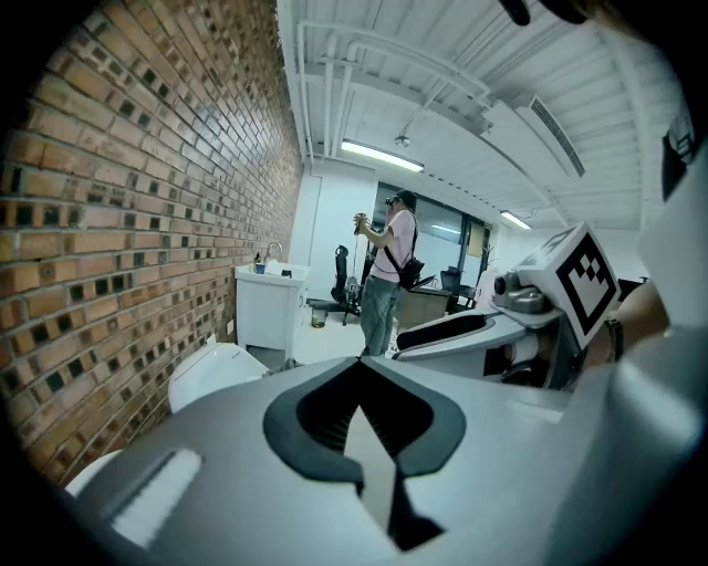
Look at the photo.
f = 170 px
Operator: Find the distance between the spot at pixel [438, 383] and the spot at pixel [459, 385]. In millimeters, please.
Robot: ~10 millimeters
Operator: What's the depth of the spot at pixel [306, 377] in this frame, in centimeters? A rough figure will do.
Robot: ~7 centimeters
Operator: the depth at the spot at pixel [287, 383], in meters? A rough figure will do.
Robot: ~0.07 meters
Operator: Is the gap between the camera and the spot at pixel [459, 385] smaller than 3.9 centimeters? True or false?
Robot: false
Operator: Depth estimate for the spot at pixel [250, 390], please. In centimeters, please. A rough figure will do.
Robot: ~6 centimeters
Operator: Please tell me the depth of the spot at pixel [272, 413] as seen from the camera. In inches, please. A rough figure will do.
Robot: ~2 inches
